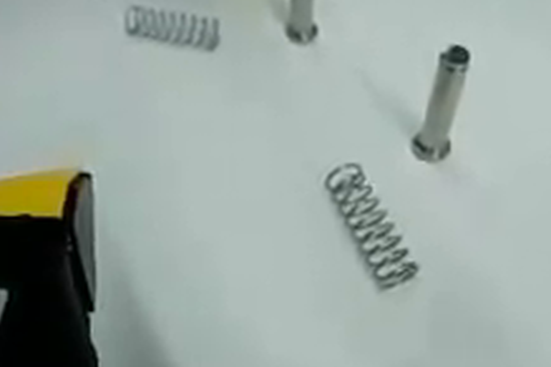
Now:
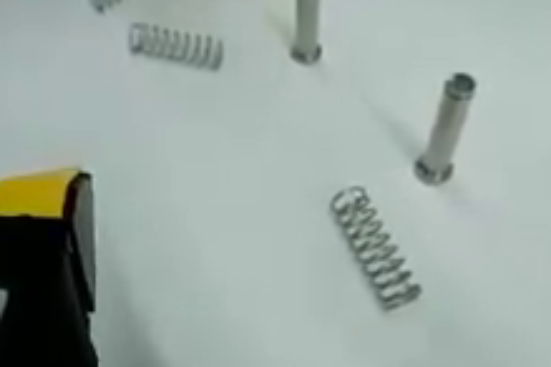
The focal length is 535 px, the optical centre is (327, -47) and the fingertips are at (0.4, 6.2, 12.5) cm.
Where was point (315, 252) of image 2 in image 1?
[311, 232]
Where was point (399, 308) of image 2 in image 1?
[396, 287]
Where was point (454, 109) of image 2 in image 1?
[449, 82]
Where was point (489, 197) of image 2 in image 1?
[487, 173]
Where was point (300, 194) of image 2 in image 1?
[295, 171]
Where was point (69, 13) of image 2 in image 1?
out of view
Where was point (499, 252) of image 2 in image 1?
[497, 230]
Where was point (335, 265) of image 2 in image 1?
[331, 244]
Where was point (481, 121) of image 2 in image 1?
[474, 100]
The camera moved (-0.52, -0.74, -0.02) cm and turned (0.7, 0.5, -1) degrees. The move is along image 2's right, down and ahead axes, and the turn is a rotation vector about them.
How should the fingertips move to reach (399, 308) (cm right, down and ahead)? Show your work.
Same point in image 1: (396, 287)
Lens distortion: too large to triangulate
Estimated depth ≈ 16.2 cm
Right of the camera ≈ 2.6 cm
Down from the camera ≈ 12.9 cm
From the fingertips = (right, down, depth) − fingertips = (2.6, 12.9, 16.2) − (0.4, 6.2, 12.5) = (2.2, 6.7, 3.7) cm
Is that point where the fingertips would close? no
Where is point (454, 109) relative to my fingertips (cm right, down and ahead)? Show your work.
Same point in image 1: (449, 82)
Lens distortion: too large to triangulate
Estimated depth ≈ 19.2 cm
Right of the camera ≈ 4.8 cm
Down from the camera ≈ 5.9 cm
From the fingertips = (right, down, depth) − fingertips = (4.8, 5.9, 19.2) − (0.4, 6.2, 12.5) = (4.4, -0.3, 6.7) cm
Is that point where the fingertips would close? no
